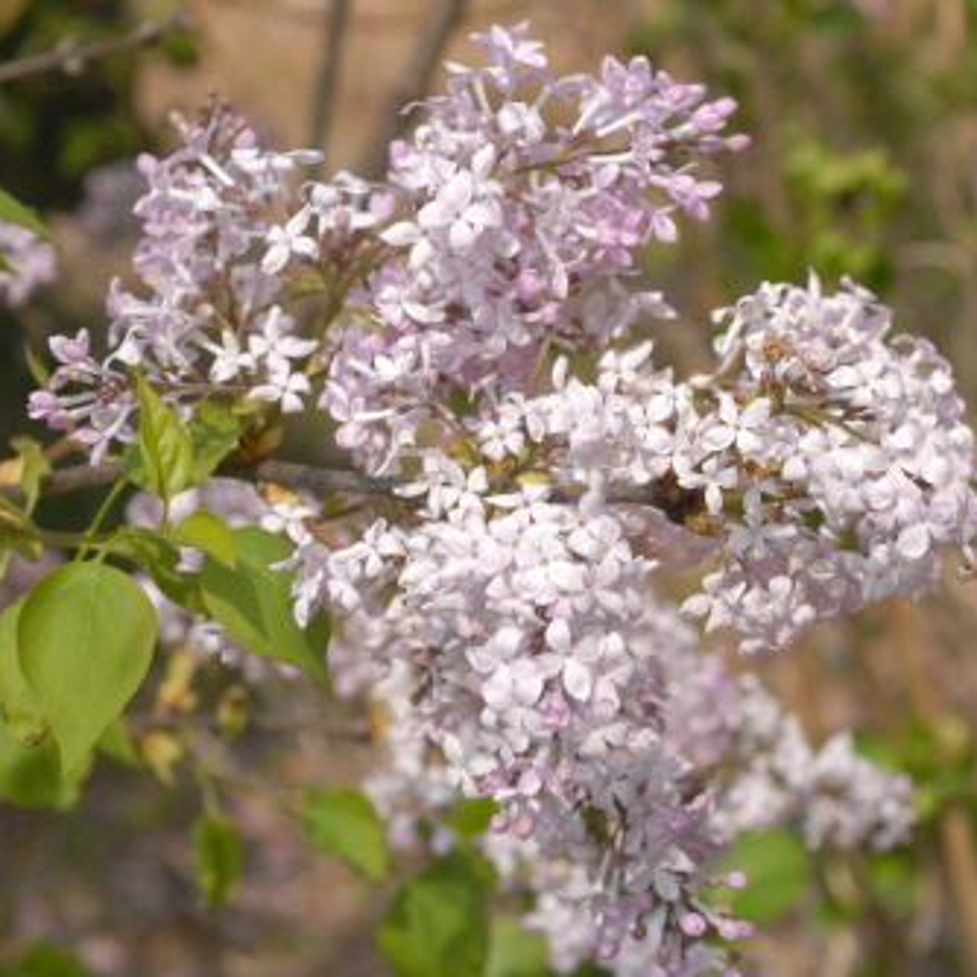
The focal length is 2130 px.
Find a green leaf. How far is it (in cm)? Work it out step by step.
Pixel: (86, 650)
Opposite edges: (68, 770), (95, 563)
Span in the image = sqrt((95 - 68)^2 + (770 - 563)^2) = 209 px
Physical span: about 4.6 cm
Distance = focal length * physical span / span in the image = 2130 * 4.6 / 209 = 46.9 cm
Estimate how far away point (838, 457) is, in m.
0.478
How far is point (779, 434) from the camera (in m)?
0.485
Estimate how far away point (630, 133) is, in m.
0.533
